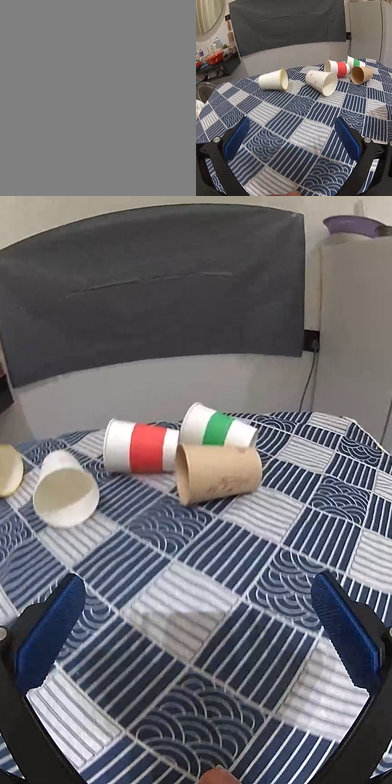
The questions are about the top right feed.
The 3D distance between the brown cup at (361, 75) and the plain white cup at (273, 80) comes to 12.7 inches.
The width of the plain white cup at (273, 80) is 2.4 inches.
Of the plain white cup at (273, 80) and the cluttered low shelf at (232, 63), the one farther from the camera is the cluttered low shelf.
